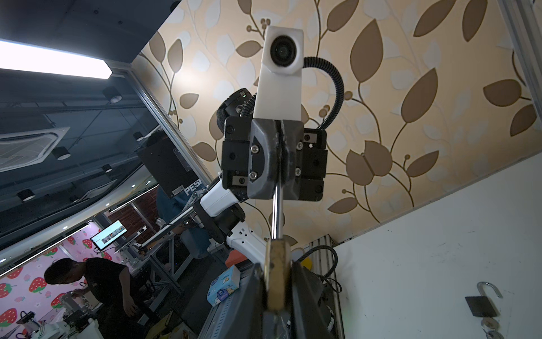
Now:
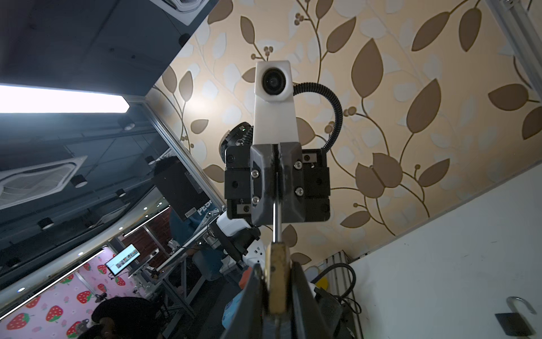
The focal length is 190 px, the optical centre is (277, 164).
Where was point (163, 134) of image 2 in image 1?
[150, 107]
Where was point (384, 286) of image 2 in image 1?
[365, 268]
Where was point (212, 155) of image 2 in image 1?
[202, 132]
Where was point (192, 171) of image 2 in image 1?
[181, 147]
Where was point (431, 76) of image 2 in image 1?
[430, 65]
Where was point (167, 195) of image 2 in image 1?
[154, 171]
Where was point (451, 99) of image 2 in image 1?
[447, 91]
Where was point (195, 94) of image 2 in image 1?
[185, 66]
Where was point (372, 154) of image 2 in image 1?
[364, 142]
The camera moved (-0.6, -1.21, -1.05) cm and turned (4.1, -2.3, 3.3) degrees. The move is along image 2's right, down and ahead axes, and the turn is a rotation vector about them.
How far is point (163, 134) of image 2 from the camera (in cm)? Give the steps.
In image 1: (150, 107)
Lens distortion: small
With the camera's turn undone = (150, 107) rotated by (-4.1, 2.3, -3.3) degrees = (160, 130)
Disparity in y = 130 - 134 = -4 px, too small to triangulate
Depth by eye ≈ 77.4 cm
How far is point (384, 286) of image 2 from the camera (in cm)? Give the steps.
In image 1: (365, 268)
Lens distortion: small, but non-square pixels can throw off triangulation
Depth by eye ≈ 52.9 cm
